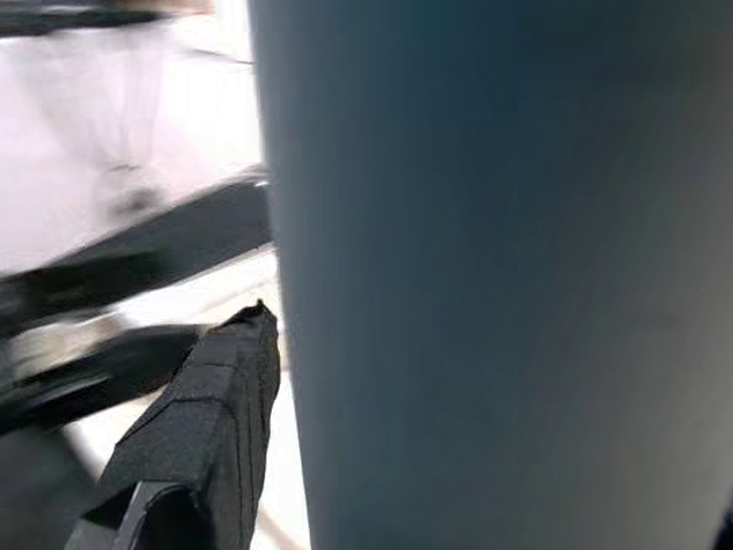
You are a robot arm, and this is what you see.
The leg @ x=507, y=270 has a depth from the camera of 4 centimeters.
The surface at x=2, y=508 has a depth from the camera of 26 centimeters.
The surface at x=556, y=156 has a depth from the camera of 3 centimeters.
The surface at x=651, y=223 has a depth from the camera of 4 centimeters.
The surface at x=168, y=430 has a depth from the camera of 7 centimeters.
